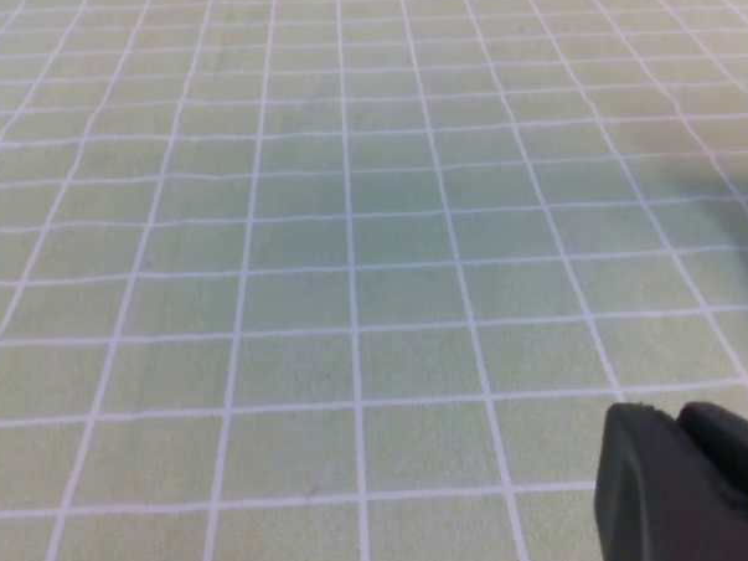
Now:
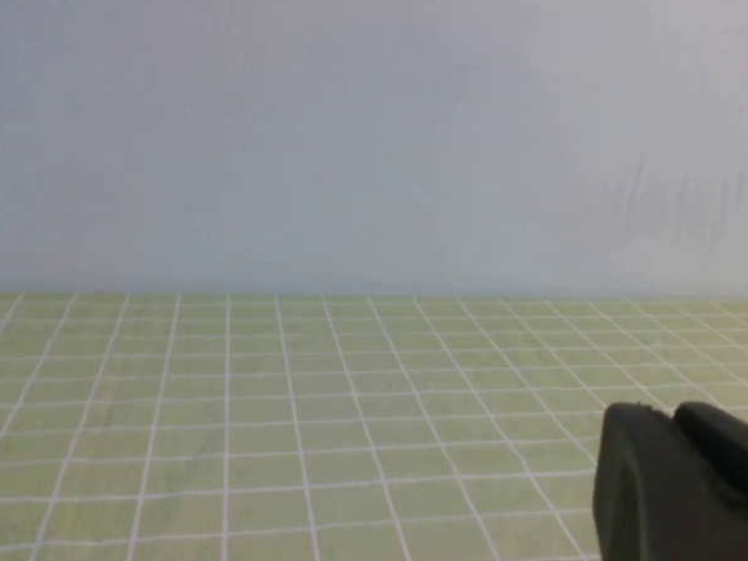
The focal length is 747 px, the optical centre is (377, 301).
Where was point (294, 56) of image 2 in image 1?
out of view
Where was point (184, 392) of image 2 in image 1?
[294, 38]
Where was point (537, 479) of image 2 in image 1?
[692, 118]
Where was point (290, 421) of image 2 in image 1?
[410, 65]
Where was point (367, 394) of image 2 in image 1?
[496, 36]
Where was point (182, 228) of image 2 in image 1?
out of view
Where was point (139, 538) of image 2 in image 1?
[261, 171]
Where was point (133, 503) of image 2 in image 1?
[251, 140]
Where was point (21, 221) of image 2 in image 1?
out of view
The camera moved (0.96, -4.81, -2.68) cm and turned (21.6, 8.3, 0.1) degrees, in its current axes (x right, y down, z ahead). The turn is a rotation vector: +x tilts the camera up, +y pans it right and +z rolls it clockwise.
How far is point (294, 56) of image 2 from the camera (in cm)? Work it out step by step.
Match in image 1: out of view, so can't triangulate
Depth ≈ 68.1 cm
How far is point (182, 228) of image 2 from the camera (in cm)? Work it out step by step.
Match in image 1: out of view, so can't triangulate
Depth ≈ 73.0 cm
